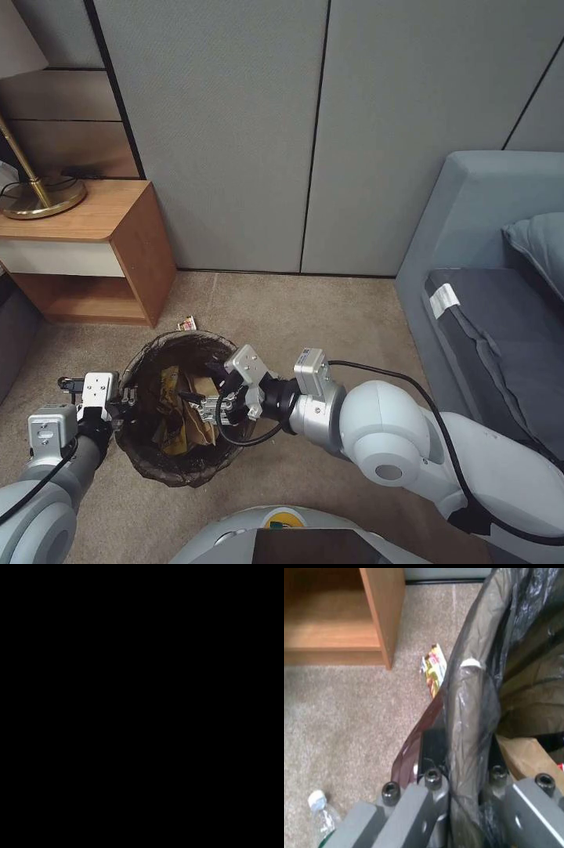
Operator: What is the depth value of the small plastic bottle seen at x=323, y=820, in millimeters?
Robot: 508 millimetres.
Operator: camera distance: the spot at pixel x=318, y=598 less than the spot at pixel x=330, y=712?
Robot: No.
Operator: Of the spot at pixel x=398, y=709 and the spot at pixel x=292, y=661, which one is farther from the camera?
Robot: The spot at pixel x=292, y=661.
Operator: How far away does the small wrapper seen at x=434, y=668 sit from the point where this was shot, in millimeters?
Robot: 616 millimetres.
